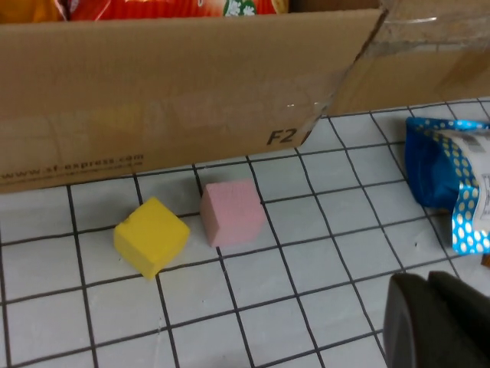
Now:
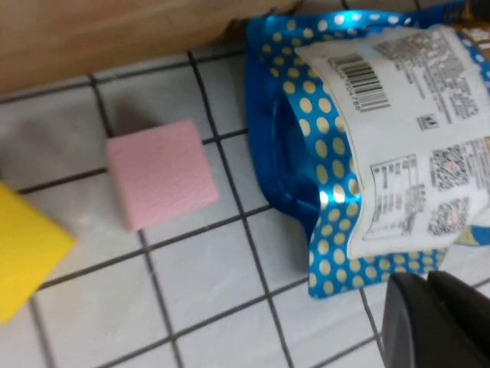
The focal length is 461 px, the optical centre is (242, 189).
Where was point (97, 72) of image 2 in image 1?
[197, 163]
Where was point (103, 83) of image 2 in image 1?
[199, 169]
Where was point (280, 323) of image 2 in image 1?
[305, 312]
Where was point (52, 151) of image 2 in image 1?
[172, 201]
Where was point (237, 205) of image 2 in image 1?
[276, 239]
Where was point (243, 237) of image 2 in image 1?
[280, 257]
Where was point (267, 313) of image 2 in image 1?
[296, 305]
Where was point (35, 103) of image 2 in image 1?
[165, 177]
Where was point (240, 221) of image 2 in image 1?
[278, 248]
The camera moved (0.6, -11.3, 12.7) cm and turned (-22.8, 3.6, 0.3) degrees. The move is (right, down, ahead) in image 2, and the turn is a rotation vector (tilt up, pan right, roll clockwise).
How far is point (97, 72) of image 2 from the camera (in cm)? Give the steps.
Match in image 1: (197, 163)
Lens distortion: small
Without the rotation = (197, 163) rotated by (22.8, -3.6, -0.3) degrees = (160, -37)
Parallax in y = -37 - 72 = -109 px
Pixels from centre = -37 - 189 = -226 px
Depth = (focal length × move down - pixels from centre × move ahead) / parallax = (461 × (-11.3) - (-226) × 12.7) / (-109) = (-5209.3 - (-2870.2)) / (-109) = -2339.1 / (-109) = 21.5 cm
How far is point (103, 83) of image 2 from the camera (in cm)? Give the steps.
Match in image 1: (199, 169)
Lens distortion: small
Without the rotation = (199, 169) rotated by (22.8, -3.6, -0.3) degrees = (162, -30)
Parallax in y = -30 - 83 = -113 px
Pixels from centre = -30 - 189 = -219 px
Depth = (focal length × move down - pixels from centre × move ahead) / parallax = (461 × (-11.3) - (-219) × 12.7) / (-113) = (-5209.3 - (-2781.3)) / (-113) = -2428 / (-113) = 21.5 cm
